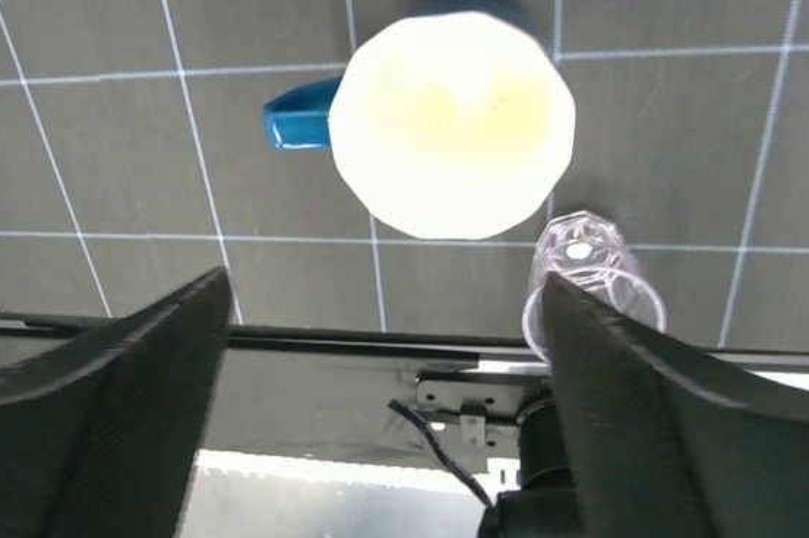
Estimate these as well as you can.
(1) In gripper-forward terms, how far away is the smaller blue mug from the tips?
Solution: 8.5 centimeters
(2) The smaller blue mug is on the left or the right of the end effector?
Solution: Left
